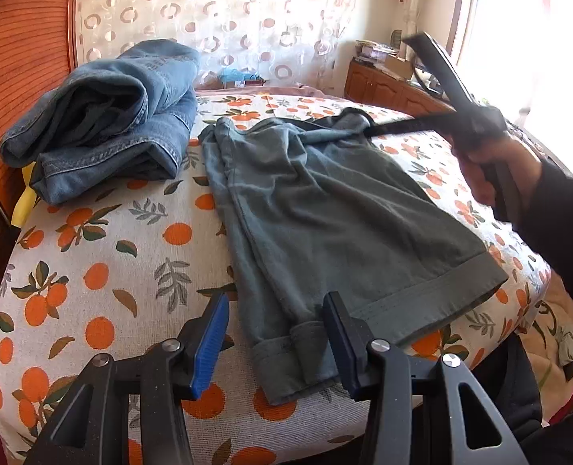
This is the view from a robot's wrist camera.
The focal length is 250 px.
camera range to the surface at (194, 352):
7 cm
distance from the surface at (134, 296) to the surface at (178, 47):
35 cm
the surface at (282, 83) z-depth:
184 cm
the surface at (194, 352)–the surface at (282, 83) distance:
220 cm
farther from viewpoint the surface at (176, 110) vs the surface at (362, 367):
The surface at (176, 110)
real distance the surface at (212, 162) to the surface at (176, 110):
8 cm
